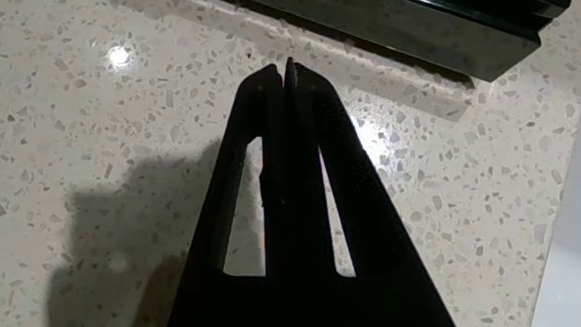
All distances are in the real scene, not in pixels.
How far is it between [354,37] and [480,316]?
0.12 meters

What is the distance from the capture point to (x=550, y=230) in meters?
0.26

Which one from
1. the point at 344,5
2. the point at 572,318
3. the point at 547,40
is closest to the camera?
the point at 344,5

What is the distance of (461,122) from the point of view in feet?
0.87

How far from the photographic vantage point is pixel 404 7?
0.22 meters

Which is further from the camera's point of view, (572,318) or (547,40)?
(572,318)

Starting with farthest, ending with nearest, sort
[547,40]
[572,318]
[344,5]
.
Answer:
[572,318]
[547,40]
[344,5]

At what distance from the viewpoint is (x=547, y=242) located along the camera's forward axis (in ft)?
0.85

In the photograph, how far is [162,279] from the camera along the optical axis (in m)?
0.24

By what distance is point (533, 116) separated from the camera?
0.27 meters

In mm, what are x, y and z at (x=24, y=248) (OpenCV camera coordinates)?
(-105, 33, 237)

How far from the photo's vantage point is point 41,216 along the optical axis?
0.24 m

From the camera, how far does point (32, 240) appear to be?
0.24 m

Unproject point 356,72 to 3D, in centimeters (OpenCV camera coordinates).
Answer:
(2.8, -3.9, 26.6)

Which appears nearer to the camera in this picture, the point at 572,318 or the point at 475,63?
the point at 475,63

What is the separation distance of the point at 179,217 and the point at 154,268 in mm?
22

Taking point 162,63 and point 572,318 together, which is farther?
point 572,318

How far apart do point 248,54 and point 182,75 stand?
30 millimetres

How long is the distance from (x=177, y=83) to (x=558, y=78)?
16.4 cm

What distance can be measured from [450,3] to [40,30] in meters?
0.17

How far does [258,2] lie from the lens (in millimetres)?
267

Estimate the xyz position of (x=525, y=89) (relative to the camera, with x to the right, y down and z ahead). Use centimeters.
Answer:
(10.0, -3.2, 27.3)

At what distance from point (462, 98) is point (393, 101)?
0.03 meters
